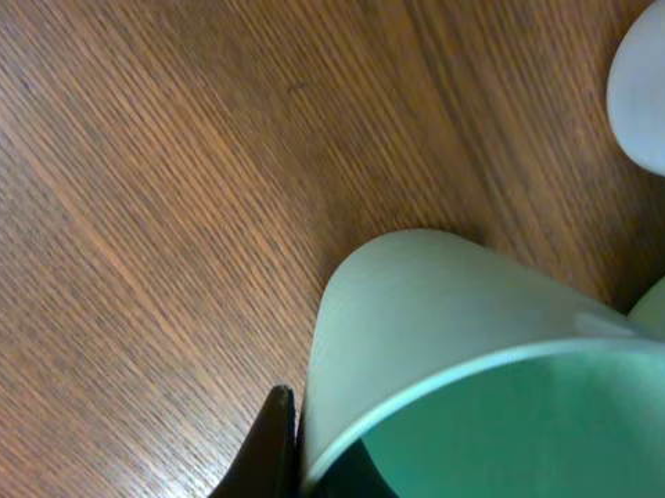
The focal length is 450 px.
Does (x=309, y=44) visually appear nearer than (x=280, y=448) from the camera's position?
No

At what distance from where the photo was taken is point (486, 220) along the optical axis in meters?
0.148

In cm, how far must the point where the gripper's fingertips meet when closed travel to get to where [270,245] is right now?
5.6

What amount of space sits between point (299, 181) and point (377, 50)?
0.044 metres

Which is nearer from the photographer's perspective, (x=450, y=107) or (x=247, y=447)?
(x=247, y=447)

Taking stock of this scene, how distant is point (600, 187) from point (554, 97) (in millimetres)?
35

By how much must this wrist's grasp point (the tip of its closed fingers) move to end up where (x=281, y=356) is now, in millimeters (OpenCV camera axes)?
(-10, 1, 51)

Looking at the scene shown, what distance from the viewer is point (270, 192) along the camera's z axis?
13.4 centimetres

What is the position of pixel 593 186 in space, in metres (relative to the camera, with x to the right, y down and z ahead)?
(0.086, -0.021, 0.153)

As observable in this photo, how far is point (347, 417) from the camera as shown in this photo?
0.216 feet

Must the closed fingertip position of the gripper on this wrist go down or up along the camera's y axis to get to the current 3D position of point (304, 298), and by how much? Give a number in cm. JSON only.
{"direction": "up", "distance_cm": 1.8}

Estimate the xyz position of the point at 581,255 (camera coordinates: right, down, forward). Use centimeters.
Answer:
(8.5, 0.2, 15.8)

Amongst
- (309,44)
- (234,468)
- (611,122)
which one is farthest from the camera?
(611,122)

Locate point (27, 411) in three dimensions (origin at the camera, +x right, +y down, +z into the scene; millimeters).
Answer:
(-96, 51, 134)

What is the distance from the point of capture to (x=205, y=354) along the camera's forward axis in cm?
14.1

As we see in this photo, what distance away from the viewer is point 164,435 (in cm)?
14.4

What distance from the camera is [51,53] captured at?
0.115m

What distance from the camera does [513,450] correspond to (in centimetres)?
11.9

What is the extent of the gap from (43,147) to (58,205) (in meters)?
0.016

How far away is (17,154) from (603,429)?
0.165m

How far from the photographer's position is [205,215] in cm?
13.2

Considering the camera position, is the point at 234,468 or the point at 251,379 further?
the point at 251,379

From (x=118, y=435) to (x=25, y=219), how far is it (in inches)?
2.90

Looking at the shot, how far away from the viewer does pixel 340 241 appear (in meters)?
0.141

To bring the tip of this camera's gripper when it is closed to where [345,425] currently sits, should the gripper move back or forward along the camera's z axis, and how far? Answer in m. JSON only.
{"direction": "back", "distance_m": 0.031}

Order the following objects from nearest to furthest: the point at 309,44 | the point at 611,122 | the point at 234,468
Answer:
the point at 234,468 < the point at 309,44 < the point at 611,122

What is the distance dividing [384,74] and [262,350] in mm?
93
